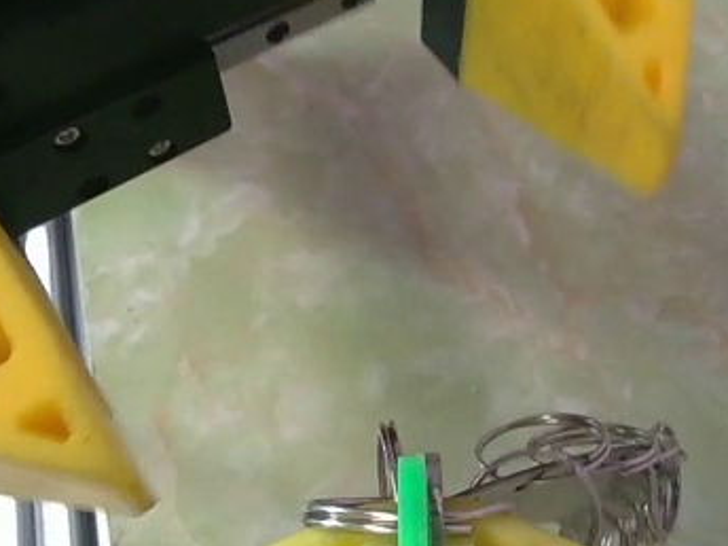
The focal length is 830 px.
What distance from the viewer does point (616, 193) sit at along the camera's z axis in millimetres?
374

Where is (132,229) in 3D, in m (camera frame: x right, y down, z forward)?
(-0.102, -0.019, 0.368)

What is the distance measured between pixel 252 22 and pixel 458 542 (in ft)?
0.399

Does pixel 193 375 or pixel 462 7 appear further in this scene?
pixel 193 375

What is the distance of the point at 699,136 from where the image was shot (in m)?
0.389

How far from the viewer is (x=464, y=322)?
345 millimetres

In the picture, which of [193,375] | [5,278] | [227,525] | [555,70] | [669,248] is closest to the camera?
[5,278]

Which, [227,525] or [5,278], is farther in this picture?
[227,525]

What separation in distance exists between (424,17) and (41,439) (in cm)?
12.3

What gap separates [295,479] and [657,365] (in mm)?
152

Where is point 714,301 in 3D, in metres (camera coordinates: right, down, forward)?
(0.151, 0.012, 0.348)

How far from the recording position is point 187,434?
32.5 centimetres

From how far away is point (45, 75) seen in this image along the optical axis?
14.9 centimetres

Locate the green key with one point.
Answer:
(415, 521)

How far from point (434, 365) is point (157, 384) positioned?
11.1cm

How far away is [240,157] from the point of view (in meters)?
0.385

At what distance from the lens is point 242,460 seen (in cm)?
31.9

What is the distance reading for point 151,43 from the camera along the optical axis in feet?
0.515
